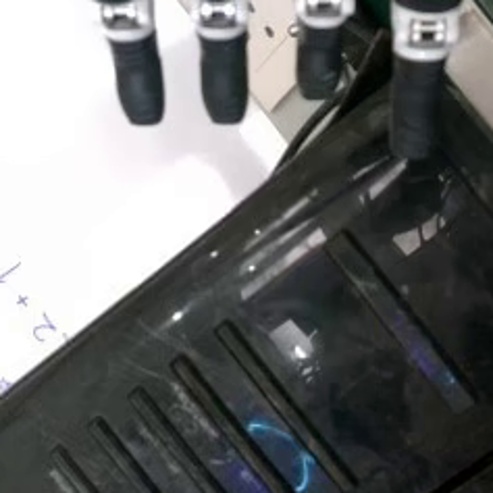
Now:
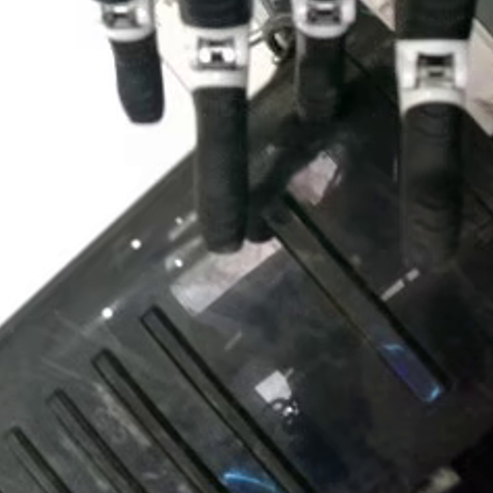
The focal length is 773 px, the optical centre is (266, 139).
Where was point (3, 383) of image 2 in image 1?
[87, 378]
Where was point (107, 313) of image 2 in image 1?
[177, 316]
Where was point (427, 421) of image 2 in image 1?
[458, 427]
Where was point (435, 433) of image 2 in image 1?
[464, 438]
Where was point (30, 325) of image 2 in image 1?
[113, 329]
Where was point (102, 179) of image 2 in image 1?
[145, 151]
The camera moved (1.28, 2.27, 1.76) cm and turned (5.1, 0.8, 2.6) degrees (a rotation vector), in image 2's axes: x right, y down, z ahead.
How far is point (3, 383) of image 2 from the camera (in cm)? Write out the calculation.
In image 1: (87, 378)
Lens distortion: too large to triangulate
Depth ≈ 14.9 cm
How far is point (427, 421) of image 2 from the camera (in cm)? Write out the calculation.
In image 1: (458, 427)
Lens distortion: too large to triangulate
Depth ≈ 13.6 cm
